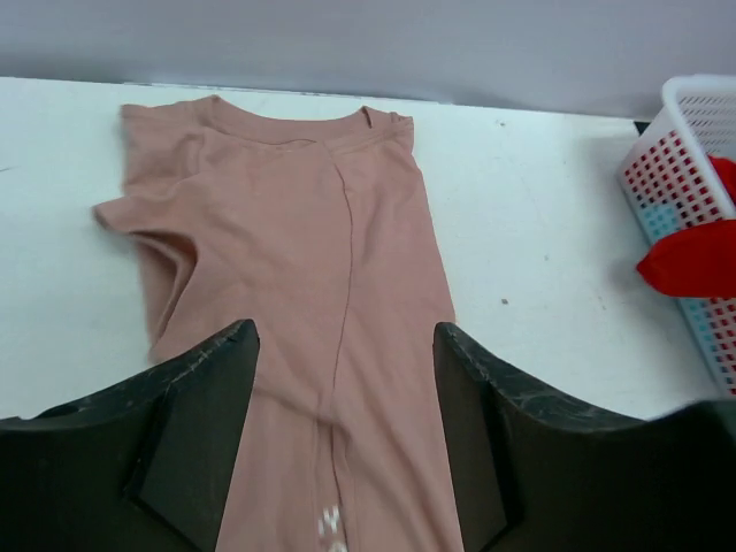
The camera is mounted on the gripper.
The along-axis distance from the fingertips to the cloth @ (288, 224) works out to 18.3 centimeters.
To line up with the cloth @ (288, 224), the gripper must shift left.
